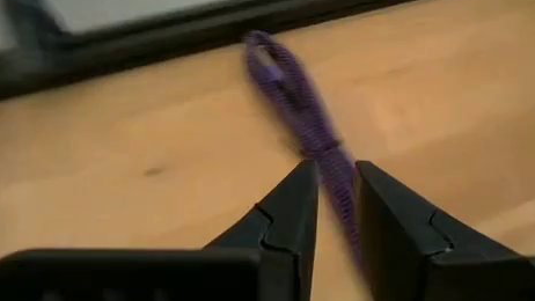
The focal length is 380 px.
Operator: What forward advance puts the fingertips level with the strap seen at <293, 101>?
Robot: About 4.1in.
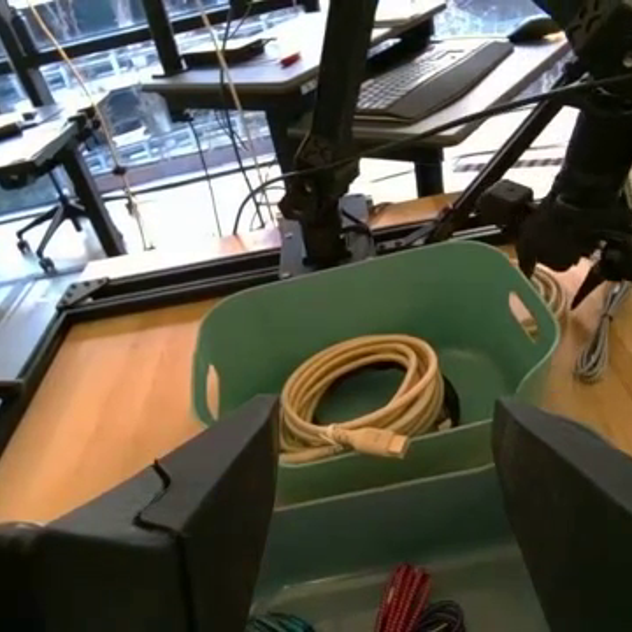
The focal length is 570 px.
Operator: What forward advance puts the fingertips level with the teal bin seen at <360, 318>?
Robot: About 16.1in.
